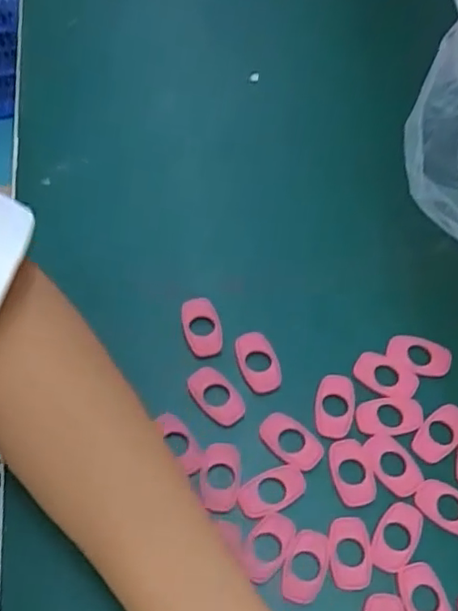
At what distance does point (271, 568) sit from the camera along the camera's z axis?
266 millimetres

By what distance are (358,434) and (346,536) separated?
0.167ft

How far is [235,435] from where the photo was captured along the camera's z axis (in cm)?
30.3

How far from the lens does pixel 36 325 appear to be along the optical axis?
0.810ft

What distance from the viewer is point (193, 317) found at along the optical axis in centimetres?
33.6

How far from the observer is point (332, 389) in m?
0.314

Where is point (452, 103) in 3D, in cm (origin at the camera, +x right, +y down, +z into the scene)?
(10.8, -9.3, 32.5)

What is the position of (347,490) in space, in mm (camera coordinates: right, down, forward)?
(56, 88, 287)

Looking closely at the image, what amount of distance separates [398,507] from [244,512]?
0.237 feet

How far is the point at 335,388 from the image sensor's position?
12.36 inches

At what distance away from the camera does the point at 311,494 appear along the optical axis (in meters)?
0.286

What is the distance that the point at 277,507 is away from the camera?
282 mm

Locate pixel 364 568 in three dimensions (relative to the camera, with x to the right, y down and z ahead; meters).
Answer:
(0.062, 0.119, 0.268)

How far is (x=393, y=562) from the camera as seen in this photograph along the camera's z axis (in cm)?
26.9
